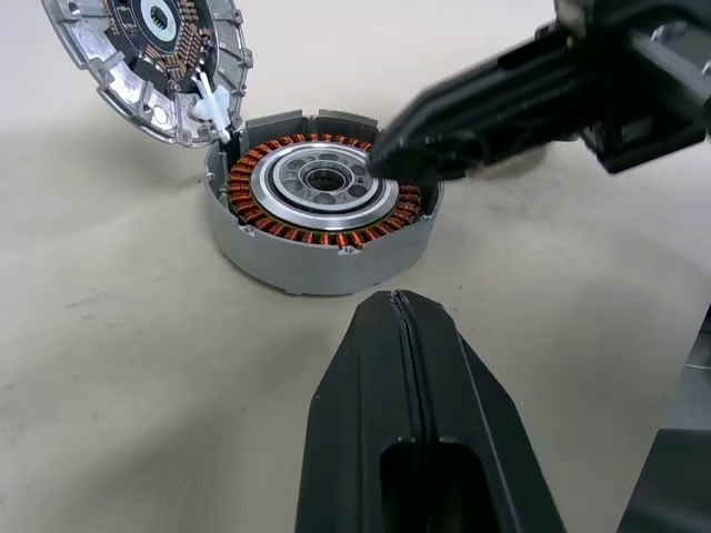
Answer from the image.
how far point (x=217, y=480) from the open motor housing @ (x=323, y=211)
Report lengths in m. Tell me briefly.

About 0.093m, straight-line.

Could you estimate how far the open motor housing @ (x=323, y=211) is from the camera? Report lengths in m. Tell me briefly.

Depth: 0.161m.

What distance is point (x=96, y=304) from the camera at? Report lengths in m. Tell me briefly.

Approximately 0.149m.

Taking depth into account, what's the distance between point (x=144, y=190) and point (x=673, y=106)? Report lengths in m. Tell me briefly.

My estimate is 0.193m.

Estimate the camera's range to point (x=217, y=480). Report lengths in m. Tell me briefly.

It's 0.114m away.

